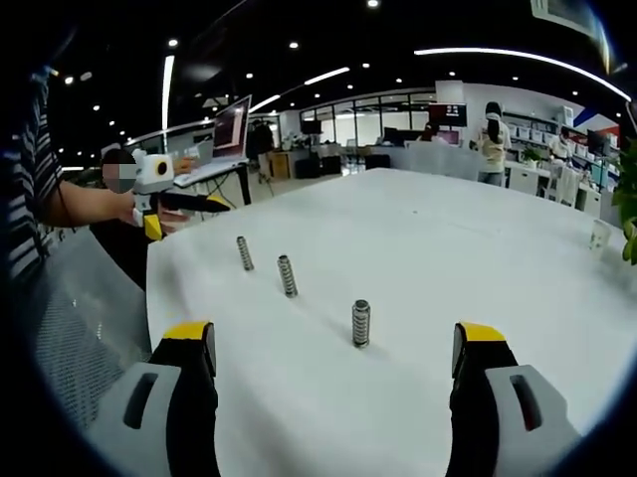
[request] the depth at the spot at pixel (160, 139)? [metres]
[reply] 3.49m
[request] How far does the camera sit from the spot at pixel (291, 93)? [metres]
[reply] 4.86m
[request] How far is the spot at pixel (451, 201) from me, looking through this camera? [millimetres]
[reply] 574mm
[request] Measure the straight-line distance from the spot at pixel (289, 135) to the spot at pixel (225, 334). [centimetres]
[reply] 554cm
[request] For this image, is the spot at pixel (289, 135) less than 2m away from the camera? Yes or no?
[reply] no
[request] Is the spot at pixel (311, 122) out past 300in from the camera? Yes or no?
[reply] no
